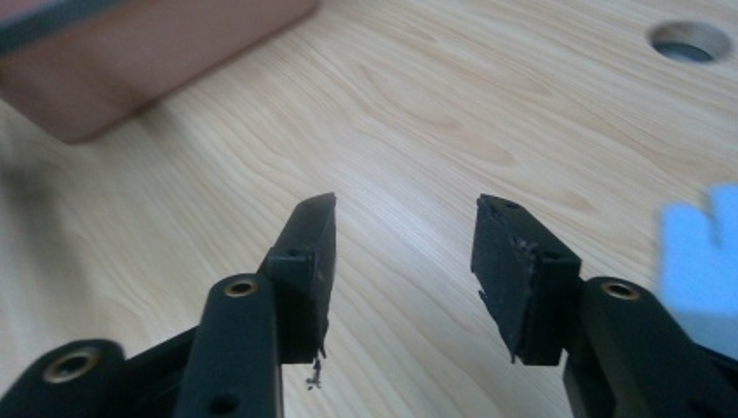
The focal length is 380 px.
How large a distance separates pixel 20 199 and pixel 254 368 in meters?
0.305

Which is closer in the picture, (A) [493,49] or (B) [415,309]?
(B) [415,309]

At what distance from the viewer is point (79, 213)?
245 mm

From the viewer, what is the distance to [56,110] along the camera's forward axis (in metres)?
0.255

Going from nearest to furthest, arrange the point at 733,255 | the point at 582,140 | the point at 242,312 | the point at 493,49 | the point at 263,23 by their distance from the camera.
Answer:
the point at 242,312, the point at 733,255, the point at 582,140, the point at 493,49, the point at 263,23

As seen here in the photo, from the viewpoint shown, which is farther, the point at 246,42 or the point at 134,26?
the point at 246,42

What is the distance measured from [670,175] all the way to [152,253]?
0.972 feet

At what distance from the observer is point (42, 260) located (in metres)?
0.228

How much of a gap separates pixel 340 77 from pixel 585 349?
25.9 centimetres

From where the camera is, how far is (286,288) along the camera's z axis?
75mm

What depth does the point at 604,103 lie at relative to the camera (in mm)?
240

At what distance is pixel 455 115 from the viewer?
25.0cm

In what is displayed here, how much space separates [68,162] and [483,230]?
0.997ft

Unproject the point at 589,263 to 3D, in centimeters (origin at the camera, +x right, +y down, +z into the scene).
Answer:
(10.8, 2.7, 18.4)

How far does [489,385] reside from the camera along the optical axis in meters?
0.161

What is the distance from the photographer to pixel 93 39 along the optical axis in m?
0.240

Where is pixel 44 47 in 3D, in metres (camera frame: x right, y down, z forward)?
(-0.195, -0.097, 0.226)

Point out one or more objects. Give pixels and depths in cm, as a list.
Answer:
- pink tray (148, 60): 27.1 cm
